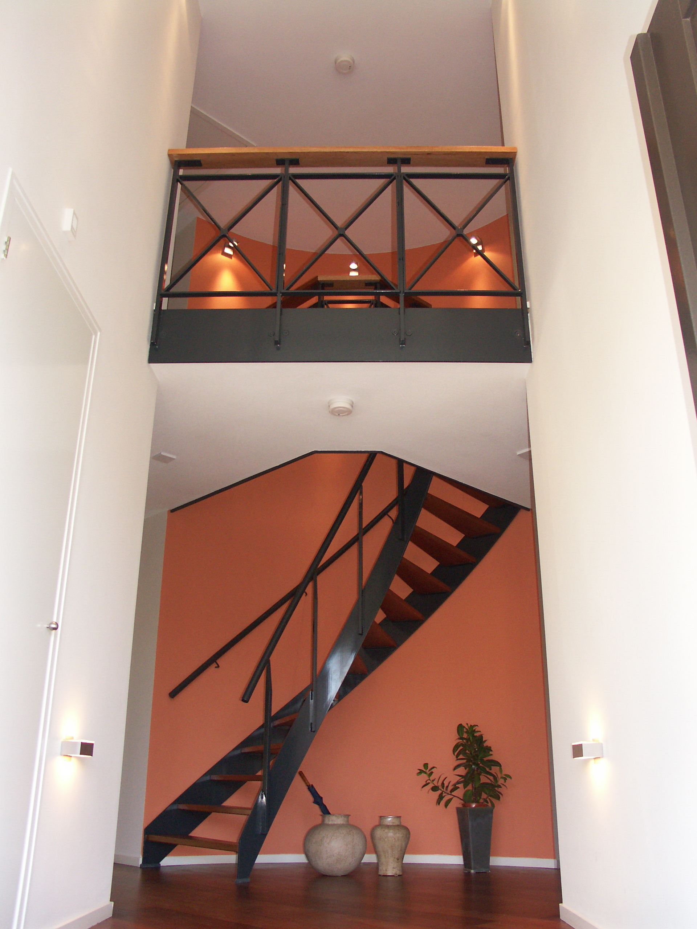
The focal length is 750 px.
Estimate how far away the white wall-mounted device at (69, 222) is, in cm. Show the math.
Edges: (72, 208), (69, 240)
Physical size: about 11.6 cm
Apparent size = sqrt((72 - 69)^2 + (240 - 208)^2) = 32 px
Distance = focal length * physical size / apparent size = 750 * 11.6 / 32 = 271.9 cm
